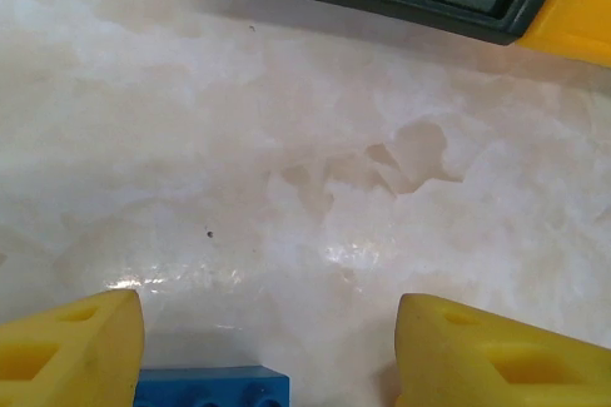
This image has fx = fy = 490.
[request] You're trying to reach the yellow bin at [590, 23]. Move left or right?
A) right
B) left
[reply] A)
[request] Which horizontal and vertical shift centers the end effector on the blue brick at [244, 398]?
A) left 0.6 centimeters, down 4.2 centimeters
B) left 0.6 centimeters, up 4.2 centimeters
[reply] A)
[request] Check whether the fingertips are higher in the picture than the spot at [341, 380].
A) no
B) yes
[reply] B)
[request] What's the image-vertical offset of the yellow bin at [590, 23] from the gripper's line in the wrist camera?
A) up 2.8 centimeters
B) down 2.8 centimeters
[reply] A)
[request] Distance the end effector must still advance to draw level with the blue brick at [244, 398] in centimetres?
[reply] 1.3 centimeters
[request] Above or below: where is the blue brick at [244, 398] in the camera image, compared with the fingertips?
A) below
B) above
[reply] A)
